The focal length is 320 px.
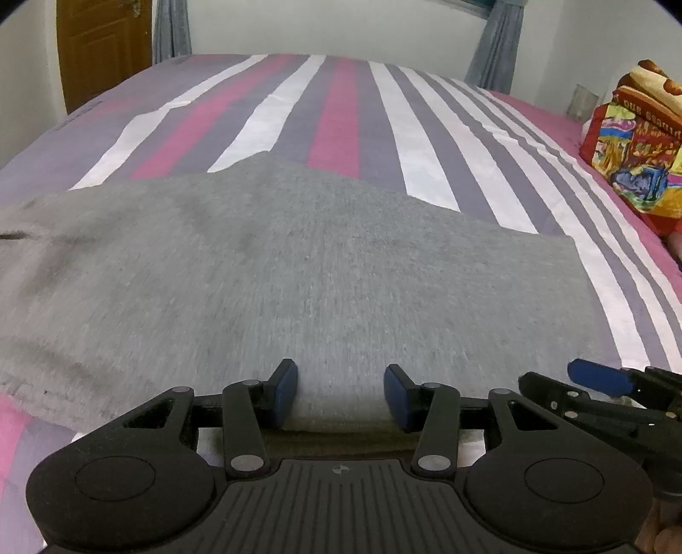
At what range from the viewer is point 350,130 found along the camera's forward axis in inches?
16.06

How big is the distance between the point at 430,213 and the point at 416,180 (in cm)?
8.0

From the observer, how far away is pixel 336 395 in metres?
0.148

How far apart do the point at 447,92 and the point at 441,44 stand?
112.9cm

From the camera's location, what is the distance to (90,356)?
5.61 inches

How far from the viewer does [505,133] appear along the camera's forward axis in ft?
1.786

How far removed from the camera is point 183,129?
36.3 centimetres

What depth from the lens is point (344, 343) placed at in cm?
17.3

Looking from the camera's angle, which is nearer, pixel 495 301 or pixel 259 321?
pixel 259 321

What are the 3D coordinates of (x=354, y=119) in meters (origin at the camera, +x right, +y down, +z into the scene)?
(0.020, -0.272, 0.439)

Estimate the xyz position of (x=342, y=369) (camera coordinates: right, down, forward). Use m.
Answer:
(0.001, 0.037, 0.160)

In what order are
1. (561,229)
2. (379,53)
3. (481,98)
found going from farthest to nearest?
(379,53) → (481,98) → (561,229)

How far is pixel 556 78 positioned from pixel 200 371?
2263 mm

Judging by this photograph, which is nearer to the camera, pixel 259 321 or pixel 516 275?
pixel 259 321

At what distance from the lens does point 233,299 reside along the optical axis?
7.28 inches

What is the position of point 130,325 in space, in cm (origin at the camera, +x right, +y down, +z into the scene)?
(-12.6, 1.7, 16.2)

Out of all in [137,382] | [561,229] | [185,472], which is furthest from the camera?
[561,229]

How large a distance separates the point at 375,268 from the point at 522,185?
0.320m

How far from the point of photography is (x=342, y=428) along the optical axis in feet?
0.447

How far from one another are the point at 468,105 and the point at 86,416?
88.2 centimetres

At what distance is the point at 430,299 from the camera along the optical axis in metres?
0.205

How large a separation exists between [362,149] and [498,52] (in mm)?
1728
